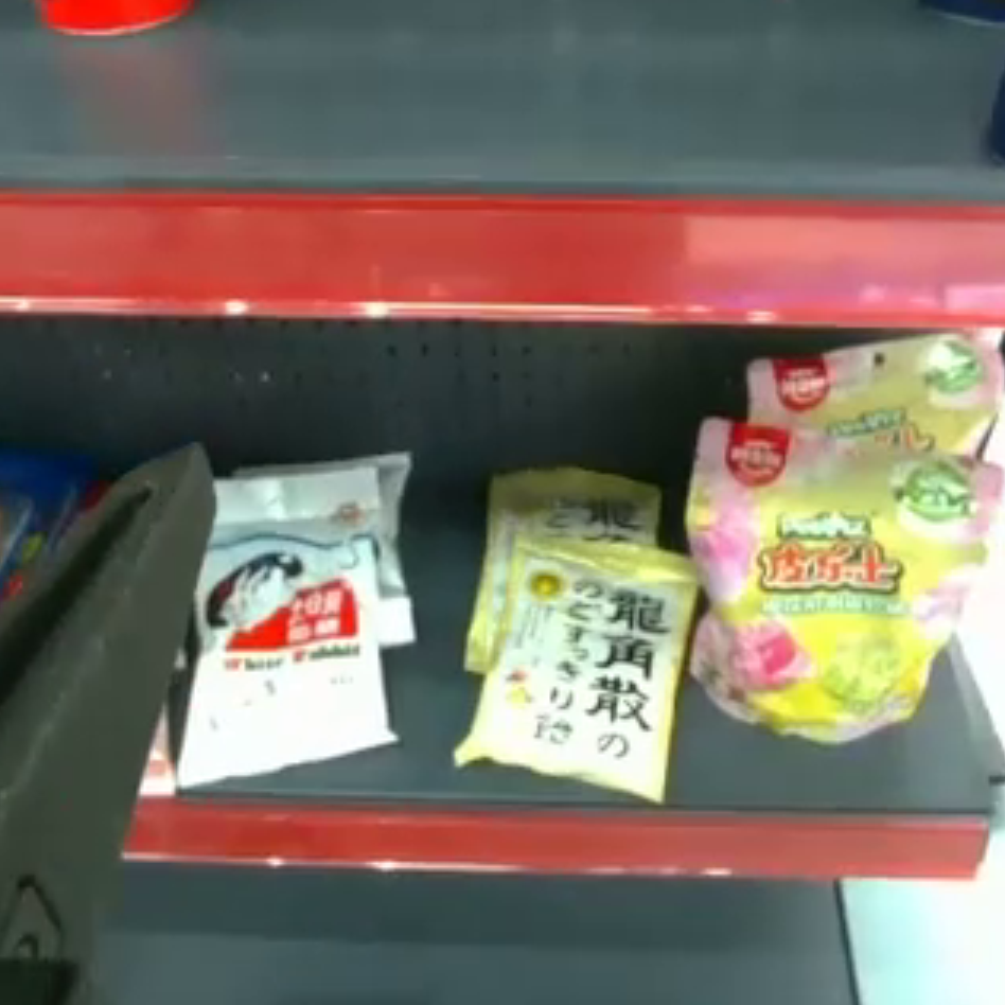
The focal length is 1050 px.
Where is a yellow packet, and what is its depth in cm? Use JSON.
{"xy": [599, 609], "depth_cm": 72.4}
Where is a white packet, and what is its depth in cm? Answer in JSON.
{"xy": [287, 707], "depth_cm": 67.5}
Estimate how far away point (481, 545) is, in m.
0.789
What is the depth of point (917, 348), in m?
0.624
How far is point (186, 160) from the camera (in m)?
0.346
